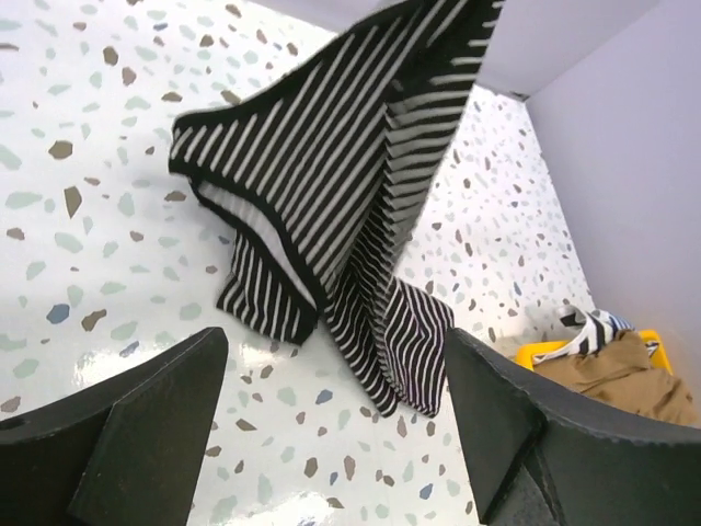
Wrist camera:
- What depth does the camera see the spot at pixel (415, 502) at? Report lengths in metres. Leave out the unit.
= 0.414
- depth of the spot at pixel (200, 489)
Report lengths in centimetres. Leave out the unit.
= 31.7
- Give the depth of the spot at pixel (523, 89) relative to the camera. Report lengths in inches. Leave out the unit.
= 34.0
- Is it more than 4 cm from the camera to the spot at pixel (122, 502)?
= Yes
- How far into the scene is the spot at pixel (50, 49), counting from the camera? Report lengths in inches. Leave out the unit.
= 14.3
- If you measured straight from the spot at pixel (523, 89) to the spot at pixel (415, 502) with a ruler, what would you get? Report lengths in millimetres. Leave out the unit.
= 794
